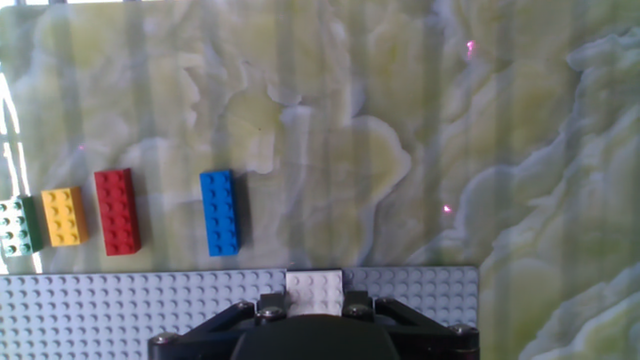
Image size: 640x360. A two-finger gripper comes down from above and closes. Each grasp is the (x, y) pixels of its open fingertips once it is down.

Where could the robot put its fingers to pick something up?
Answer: [[58, 163], [76, 265]]

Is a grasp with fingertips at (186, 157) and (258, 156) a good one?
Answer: No

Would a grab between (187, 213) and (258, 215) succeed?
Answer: Yes

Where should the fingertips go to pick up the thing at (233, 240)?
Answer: [[187, 214], [256, 208]]

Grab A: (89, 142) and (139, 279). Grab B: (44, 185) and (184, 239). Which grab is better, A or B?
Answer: A

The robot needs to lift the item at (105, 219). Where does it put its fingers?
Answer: [[116, 271], [128, 150]]

